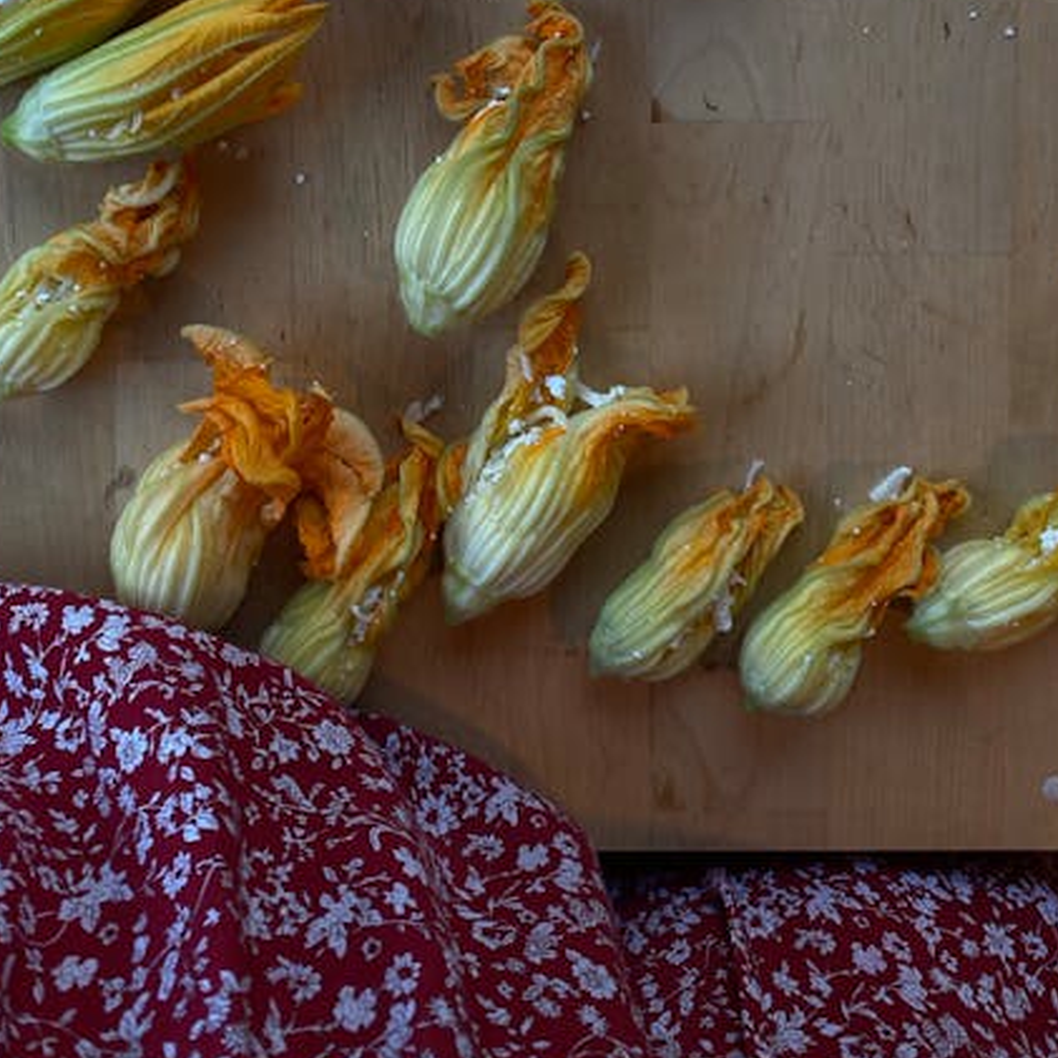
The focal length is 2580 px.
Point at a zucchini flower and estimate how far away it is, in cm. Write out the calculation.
Location: (544, 461)
Edge pixels: (473, 616), (591, 270)
Size in pixels = √((591 − 473)² + (616 − 270)²) = 366 px
Actual size ≈ 9.5 cm
Distance from the camera = focal length × actual size ÷ size in pixels = 2580 × 9.5 ÷ 366 = 67.0 cm
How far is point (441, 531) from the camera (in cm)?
68.6
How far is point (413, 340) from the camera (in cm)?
69.0
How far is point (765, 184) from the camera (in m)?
0.69
